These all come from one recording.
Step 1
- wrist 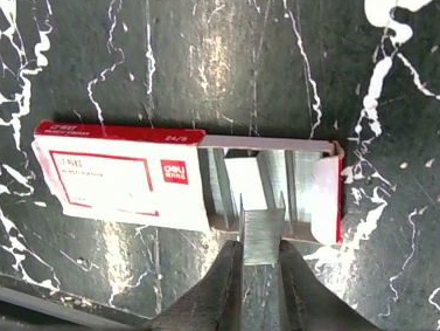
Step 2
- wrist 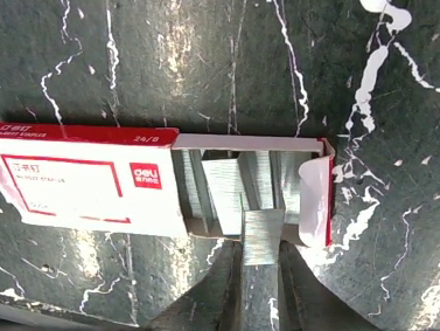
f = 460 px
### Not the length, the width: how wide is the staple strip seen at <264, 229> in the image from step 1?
0.012 metres

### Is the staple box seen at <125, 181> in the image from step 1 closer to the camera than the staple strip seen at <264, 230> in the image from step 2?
no

